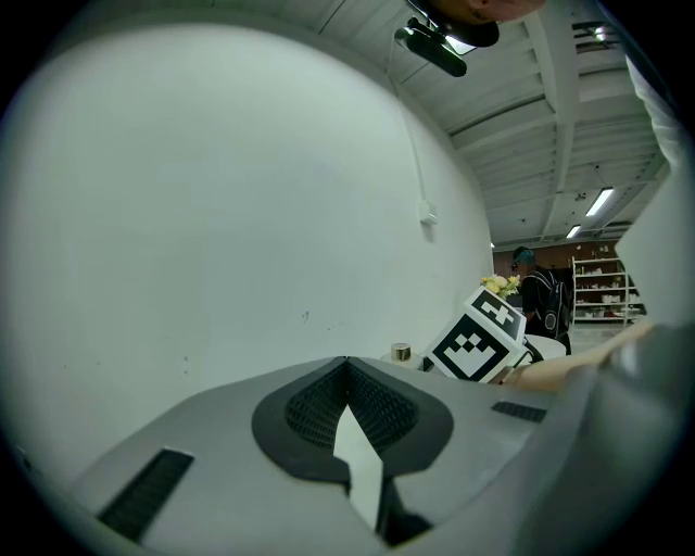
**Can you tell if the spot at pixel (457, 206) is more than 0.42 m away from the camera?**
yes

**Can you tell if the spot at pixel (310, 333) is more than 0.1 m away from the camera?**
yes

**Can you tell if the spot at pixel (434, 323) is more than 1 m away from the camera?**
no

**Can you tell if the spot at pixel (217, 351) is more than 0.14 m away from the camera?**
yes

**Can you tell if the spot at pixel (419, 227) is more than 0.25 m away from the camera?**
yes

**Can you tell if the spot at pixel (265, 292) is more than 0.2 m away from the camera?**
yes

